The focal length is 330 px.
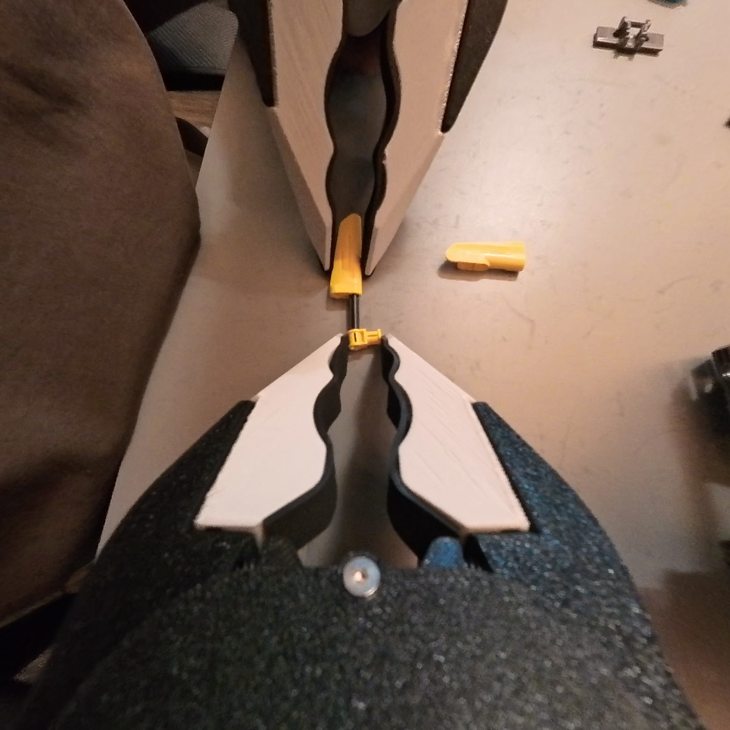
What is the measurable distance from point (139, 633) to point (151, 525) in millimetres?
21

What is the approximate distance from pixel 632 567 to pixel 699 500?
4.1 cm

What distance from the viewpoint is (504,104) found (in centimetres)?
18.8

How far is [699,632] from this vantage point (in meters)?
0.123

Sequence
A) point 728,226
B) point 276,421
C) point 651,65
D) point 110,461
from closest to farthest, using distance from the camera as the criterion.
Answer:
point 276,421, point 110,461, point 728,226, point 651,65

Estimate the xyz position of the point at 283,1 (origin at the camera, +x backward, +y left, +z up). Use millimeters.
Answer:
(-107, 26, 117)

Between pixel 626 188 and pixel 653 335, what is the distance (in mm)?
81

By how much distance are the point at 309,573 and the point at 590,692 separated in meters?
0.040

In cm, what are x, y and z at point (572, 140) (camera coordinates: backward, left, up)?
(-18.1, -11.4, 12.3)

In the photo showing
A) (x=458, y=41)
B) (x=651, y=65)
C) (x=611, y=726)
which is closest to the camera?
(x=611, y=726)

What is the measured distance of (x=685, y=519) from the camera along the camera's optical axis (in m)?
0.133

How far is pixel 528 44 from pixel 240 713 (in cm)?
30.5

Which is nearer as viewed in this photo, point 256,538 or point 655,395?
point 256,538

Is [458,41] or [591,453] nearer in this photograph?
[458,41]

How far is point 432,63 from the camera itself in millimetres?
119

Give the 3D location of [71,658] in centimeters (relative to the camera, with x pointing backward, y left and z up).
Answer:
(-4.6, 4.2, -4.2)

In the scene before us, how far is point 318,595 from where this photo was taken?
0.161ft

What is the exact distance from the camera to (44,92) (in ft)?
0.404

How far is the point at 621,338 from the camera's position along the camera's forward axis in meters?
0.153

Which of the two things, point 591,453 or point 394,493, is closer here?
point 394,493

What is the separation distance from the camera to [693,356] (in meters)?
0.150

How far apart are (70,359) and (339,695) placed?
0.147 metres

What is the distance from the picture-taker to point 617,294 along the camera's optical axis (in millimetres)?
159
